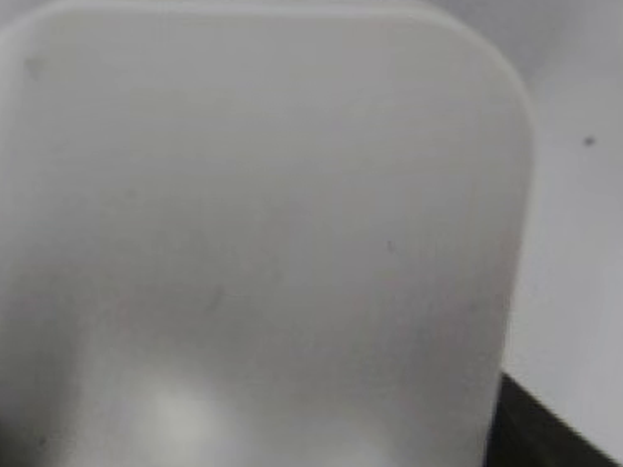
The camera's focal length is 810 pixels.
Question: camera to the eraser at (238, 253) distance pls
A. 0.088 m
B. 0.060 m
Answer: A

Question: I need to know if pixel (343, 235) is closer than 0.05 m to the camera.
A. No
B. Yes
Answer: A

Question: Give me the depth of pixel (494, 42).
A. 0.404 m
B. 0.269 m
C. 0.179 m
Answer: C

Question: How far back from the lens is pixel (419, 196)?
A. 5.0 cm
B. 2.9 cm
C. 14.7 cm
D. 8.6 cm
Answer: D

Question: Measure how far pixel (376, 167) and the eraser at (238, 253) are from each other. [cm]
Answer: 1.7 cm

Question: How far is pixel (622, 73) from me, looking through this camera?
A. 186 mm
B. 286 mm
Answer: A

